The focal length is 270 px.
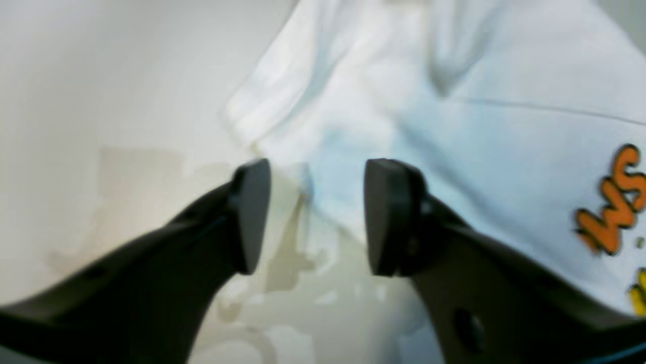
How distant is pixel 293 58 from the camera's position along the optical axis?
18.1 centimetres

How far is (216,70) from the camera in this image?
0.576 ft

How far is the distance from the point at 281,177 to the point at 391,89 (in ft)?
0.319

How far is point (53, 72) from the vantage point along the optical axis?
0.154 metres

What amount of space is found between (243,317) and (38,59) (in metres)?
0.202

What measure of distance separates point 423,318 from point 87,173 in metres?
0.256

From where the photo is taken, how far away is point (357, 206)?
0.197m

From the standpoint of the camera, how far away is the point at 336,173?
19.3 centimetres

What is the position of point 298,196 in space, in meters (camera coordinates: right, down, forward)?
(-0.021, 0.008, 0.192)

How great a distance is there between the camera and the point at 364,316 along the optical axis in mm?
209

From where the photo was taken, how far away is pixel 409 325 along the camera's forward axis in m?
0.214

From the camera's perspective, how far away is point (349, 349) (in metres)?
0.210

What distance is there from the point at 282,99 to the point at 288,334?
17.0 cm

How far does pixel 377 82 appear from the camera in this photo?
189mm

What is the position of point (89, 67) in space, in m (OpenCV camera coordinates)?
(-0.141, -0.069, 0.159)

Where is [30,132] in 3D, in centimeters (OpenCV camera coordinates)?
(-17.4, -3.0, 15.7)

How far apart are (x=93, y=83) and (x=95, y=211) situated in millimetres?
79
